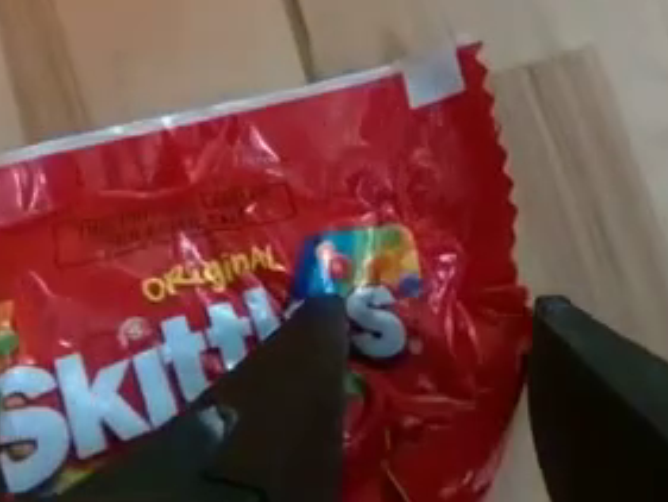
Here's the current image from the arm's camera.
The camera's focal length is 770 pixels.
> how about the red candy near (224, 319), is it farther than 0.067 meters from the camera
yes
> Depth to point (1, 231), please. Measure in m.
~0.09 meters
> camera to point (381, 355) distance pls
Measure in m.
~0.09 meters
> Give me the direct distance from point (562, 170) to the red candy near (224, 319). Measure in m.
~0.05 meters
